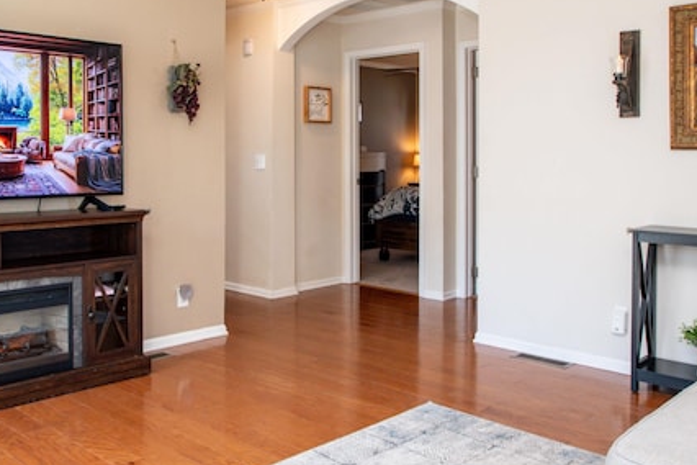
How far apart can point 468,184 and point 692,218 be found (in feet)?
7.90

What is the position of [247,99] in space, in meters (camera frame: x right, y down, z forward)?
(-0.86, -1.14, 6.04)

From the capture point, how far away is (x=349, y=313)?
5539 millimetres

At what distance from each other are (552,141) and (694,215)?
862mm

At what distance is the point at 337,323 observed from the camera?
205 inches

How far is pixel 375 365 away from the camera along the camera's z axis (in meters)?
4.19

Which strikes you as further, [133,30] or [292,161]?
[292,161]

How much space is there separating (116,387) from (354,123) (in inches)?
145

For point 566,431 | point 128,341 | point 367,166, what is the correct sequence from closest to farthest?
point 566,431 → point 128,341 → point 367,166

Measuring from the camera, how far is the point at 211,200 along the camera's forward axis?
4.73 meters

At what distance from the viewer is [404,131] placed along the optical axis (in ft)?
33.9

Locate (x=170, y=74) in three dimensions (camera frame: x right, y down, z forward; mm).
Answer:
(-1109, -986, 4375)

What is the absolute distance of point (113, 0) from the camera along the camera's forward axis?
4066 mm

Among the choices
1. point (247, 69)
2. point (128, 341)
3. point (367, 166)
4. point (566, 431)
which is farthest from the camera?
point (367, 166)

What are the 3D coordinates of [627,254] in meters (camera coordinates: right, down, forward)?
(1.52, 0.12, 4.09)

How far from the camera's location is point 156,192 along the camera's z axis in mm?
4380

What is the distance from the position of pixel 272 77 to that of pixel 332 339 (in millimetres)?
2302

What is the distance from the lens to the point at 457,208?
6.13m

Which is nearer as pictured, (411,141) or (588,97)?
(588,97)

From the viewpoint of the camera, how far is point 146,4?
4233 millimetres

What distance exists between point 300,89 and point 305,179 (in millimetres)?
794

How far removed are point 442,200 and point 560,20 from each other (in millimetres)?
2072

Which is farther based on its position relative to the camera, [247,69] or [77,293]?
[247,69]
